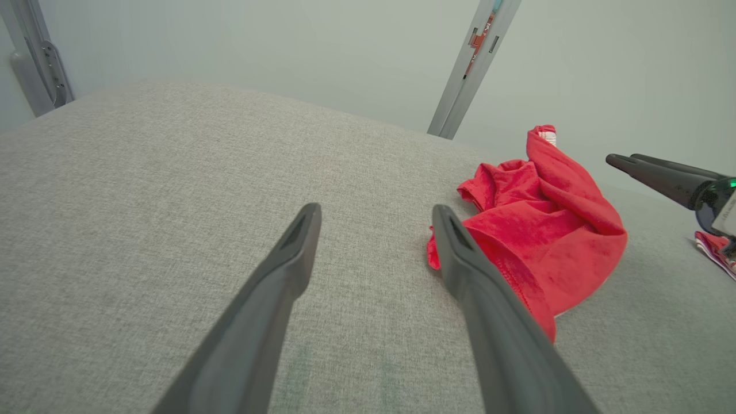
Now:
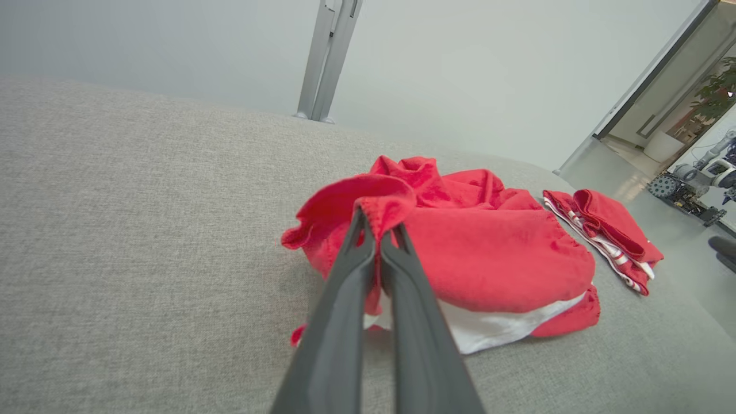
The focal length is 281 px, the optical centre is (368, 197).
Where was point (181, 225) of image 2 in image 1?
[385, 201]
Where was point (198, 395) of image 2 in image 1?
[413, 308]
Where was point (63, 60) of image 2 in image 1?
[263, 82]
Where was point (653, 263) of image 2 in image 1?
out of view
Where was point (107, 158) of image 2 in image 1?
[333, 151]
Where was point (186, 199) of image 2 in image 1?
[384, 185]
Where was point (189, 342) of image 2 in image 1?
[403, 275]
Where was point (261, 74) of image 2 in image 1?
[403, 99]
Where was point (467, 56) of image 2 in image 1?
[609, 87]
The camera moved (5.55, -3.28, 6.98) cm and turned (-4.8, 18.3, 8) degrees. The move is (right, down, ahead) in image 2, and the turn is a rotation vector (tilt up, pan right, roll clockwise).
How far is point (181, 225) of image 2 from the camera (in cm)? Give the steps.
In image 1: (385, 201)
Lens distortion: small
Corrected for the turn = (385, 201) rotated by (4.8, -18.3, -8) degrees = (292, 181)
Disparity in x = 292 - 181 = 111 px
Pixels from centre = 292 - 368 = -76 px
Depth = (focal length * move right - pixels from centre * move ahead) / disparity = (281 * 5.55 - (-76) * 6.98) / 111 = (1559.55 - (-530.48)) / 111 = 2090.03 / 111 = 18.8 cm
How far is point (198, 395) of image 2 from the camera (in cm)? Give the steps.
In image 1: (413, 308)
Lens distortion: too large to triangulate
Estimated depth ~ 12.3 cm
